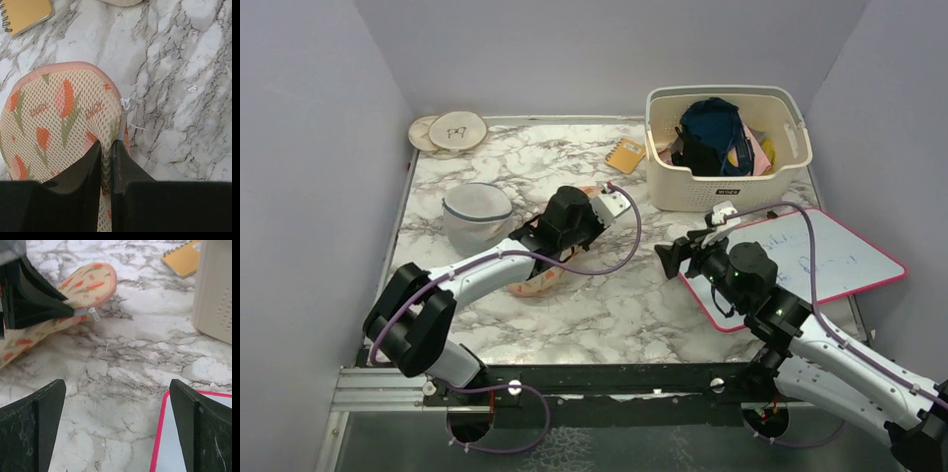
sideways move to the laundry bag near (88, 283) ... Left by 4.7 cm.
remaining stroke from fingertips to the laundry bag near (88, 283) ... 20.9 cm.
